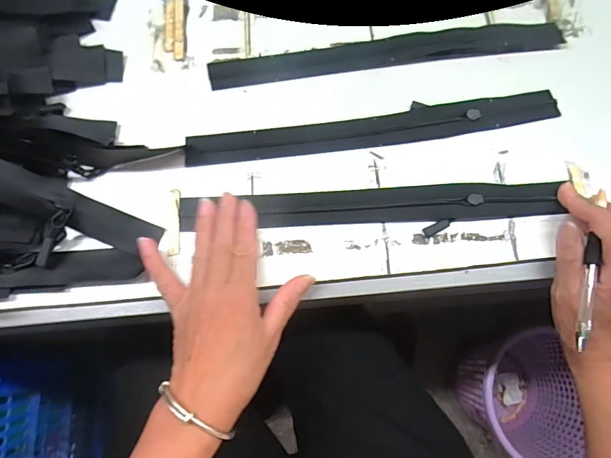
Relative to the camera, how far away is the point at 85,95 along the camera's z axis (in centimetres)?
37.7

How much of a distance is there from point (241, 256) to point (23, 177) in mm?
184

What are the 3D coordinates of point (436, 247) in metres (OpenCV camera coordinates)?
(0.115, 0.016, 0.349)

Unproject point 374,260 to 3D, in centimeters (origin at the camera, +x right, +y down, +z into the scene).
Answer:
(6.0, 2.7, 34.6)

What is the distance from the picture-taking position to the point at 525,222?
38.7 centimetres

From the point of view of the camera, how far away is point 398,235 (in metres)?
0.35

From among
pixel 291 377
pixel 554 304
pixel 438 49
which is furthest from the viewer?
pixel 291 377

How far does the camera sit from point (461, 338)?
0.98 metres

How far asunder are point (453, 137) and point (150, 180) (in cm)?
28.3

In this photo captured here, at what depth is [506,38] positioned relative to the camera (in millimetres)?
398

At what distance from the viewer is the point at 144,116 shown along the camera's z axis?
0.37 metres

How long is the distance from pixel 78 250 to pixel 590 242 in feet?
1.41

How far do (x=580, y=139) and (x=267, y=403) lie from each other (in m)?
0.52

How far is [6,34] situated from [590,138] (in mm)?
651

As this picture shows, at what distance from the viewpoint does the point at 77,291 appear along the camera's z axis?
1.108 feet

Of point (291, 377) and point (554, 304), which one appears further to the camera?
point (291, 377)

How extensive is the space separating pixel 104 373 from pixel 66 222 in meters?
0.46

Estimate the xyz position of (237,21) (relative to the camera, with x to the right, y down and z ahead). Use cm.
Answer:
(-6.8, -21.0, 40.3)

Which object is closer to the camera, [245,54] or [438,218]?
[438,218]

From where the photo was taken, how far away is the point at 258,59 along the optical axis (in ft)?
1.29

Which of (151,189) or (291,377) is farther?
(291,377)

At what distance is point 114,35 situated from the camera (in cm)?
39.2

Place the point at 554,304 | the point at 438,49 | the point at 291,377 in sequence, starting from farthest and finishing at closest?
the point at 291,377 > the point at 438,49 > the point at 554,304
